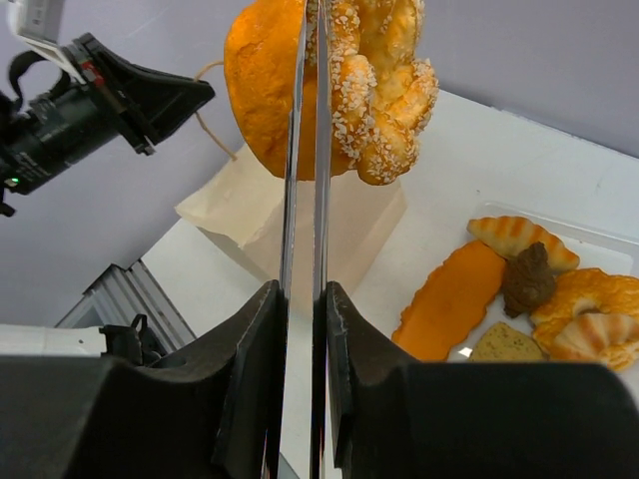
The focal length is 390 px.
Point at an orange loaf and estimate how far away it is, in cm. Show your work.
Position in the image: (451, 303)
Edges: (425, 282), (478, 323)
Size in pixels = √((478 − 425)² + (323 − 282)²) = 67 px
Physical size ≈ 9.1 cm
Distance from the camera = focal length × physical size / size in pixels = 390 × 9.1 / 67 = 53.0 cm
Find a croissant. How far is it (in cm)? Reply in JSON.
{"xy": [509, 235], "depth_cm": 55.0}
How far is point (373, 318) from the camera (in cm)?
63.7
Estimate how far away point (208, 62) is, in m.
0.816
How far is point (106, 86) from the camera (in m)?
0.332
